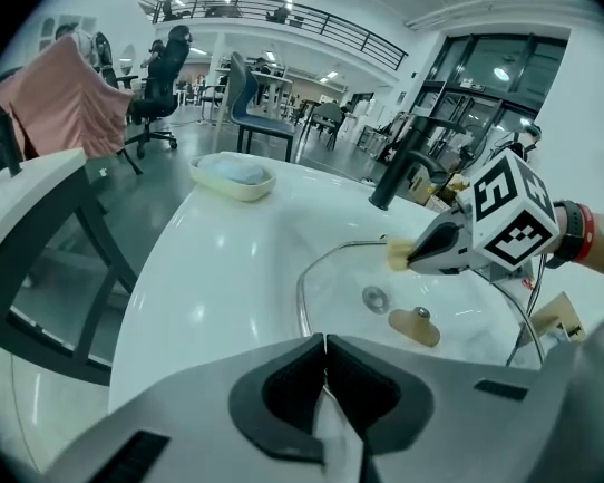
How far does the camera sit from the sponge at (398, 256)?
23.7 cm.
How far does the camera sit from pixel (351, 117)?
375.8 cm.
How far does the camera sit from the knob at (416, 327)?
16.1 cm.
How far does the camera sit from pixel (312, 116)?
246.8 cm.
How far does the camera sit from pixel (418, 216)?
33.6 cm.
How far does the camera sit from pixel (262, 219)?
18.6 cm.
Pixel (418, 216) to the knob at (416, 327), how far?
27.3 cm.
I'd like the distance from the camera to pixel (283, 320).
12.3 cm.
